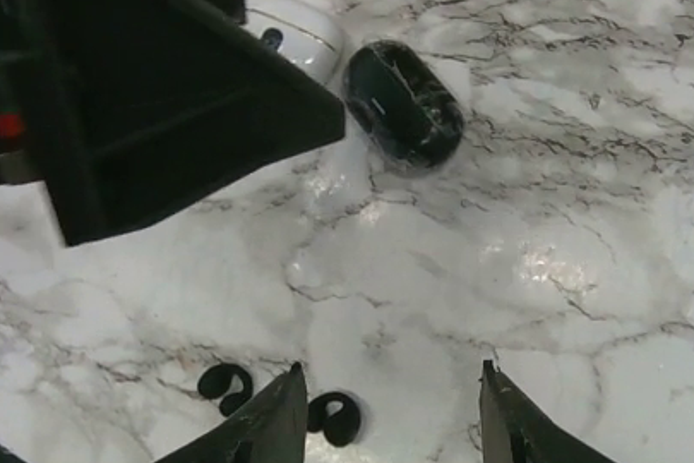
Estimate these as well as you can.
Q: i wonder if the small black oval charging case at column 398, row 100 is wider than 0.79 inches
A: Yes.
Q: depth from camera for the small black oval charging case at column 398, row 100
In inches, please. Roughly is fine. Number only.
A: 11
